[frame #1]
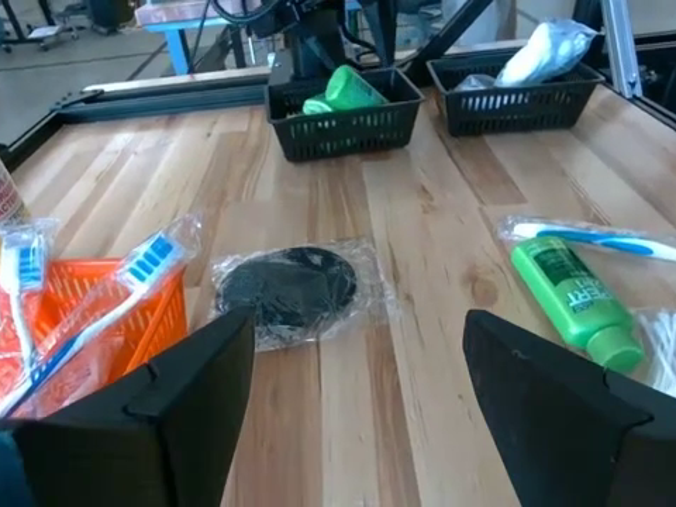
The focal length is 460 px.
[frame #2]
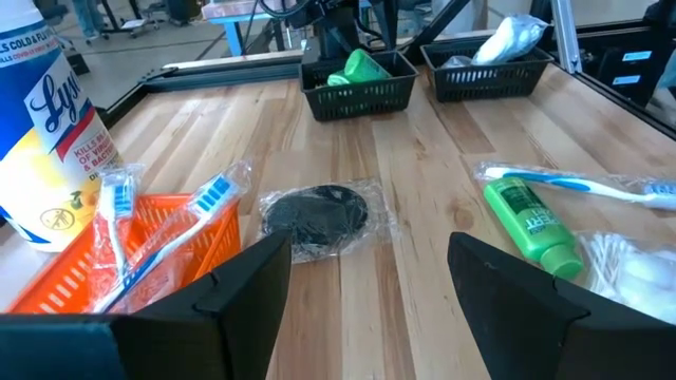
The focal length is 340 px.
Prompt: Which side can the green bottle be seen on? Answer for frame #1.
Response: Right

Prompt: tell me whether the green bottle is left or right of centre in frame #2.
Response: Right

